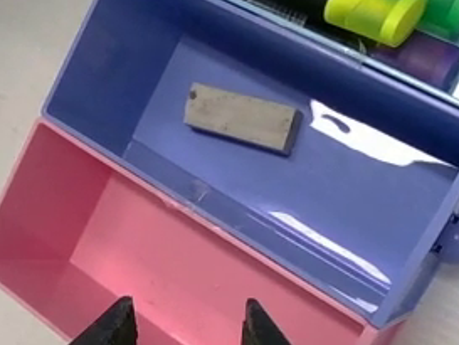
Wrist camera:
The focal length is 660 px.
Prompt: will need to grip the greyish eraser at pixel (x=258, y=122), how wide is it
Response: 2.1 cm

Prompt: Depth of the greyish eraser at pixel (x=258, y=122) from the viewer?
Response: 30.0 cm

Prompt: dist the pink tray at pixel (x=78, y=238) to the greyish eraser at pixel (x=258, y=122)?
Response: 11.6 cm

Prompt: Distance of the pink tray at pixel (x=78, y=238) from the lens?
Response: 34.7 cm

